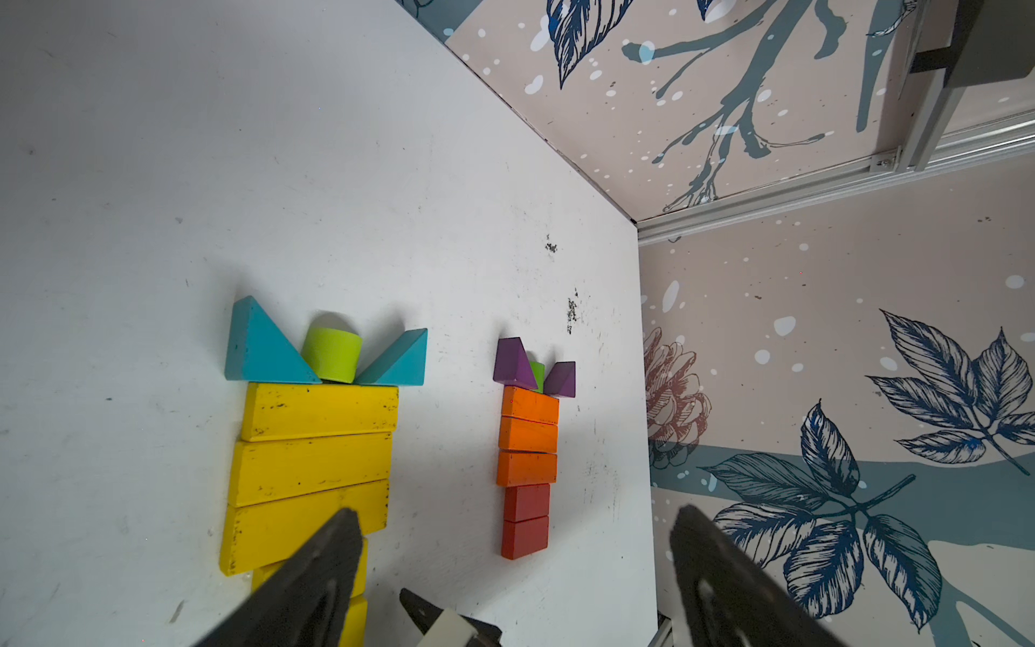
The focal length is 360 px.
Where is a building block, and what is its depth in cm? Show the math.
Pixel: (316, 412)
Edges: (319, 384), (319, 436)
Size in pixels = 436 - 384 = 52 px
True size ~ 3.0 cm
Depth = focal length * true size / size in pixels = 360 * 3.0 / 52 = 20.8 cm
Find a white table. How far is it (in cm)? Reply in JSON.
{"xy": [168, 168], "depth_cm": 19.1}
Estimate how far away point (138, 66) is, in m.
0.186
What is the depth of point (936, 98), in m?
0.415
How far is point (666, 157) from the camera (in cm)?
60.2
